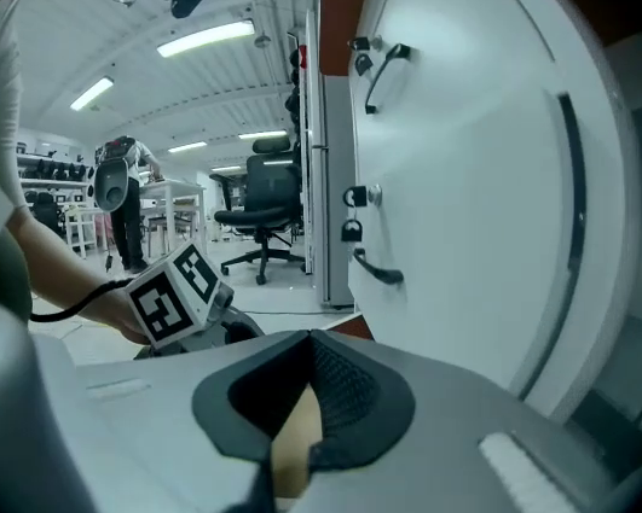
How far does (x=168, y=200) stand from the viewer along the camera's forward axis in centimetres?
127.4

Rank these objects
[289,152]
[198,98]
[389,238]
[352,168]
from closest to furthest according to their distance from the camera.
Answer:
[389,238] < [352,168] < [289,152] < [198,98]

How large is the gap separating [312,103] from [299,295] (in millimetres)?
898

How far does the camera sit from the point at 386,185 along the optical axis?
0.164 metres

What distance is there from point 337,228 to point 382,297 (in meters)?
0.557

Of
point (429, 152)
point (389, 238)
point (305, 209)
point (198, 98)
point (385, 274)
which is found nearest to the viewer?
point (429, 152)

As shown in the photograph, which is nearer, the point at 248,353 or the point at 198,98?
the point at 248,353

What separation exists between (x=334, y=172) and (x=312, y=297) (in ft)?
1.989

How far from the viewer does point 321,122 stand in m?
0.603

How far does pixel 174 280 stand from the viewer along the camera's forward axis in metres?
0.136

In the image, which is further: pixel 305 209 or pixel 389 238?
pixel 305 209

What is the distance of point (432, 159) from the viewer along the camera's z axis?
0.090 m

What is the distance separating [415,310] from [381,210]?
105mm

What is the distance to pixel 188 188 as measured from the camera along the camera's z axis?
148.4 centimetres

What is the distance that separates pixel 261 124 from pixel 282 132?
509 mm

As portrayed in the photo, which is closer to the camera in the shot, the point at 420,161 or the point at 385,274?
the point at 420,161

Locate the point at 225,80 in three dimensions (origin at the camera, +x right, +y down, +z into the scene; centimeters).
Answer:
(-157.3, -293.7, 204.3)

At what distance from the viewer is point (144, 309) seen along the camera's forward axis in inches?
5.12

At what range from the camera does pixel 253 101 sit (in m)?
2.571

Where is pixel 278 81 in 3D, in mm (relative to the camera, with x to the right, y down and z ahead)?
(-691, -2986, 2298)

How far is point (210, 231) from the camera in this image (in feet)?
9.967

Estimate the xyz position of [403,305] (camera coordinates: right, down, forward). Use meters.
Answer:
(0.062, 0.038, 0.133)
